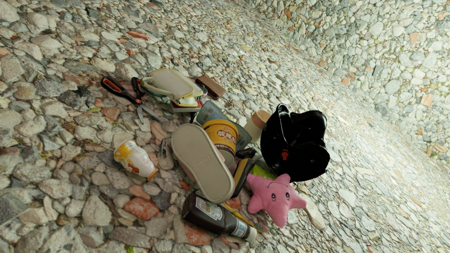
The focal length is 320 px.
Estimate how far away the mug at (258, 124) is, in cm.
120.1
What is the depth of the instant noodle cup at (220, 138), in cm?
96.1
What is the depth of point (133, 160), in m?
0.740
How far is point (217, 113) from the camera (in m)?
1.027
